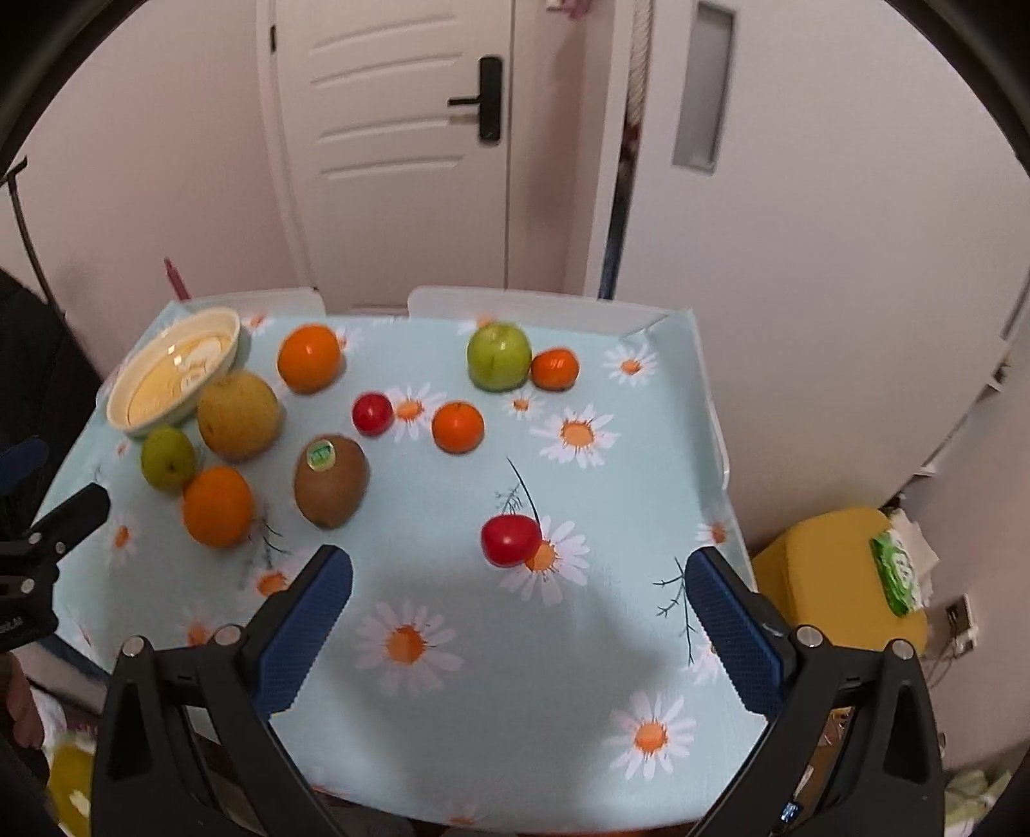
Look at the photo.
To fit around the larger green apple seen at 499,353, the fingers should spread two inches.
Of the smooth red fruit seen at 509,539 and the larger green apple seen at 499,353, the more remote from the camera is the larger green apple.
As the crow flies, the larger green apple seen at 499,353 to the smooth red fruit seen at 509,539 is six inches.
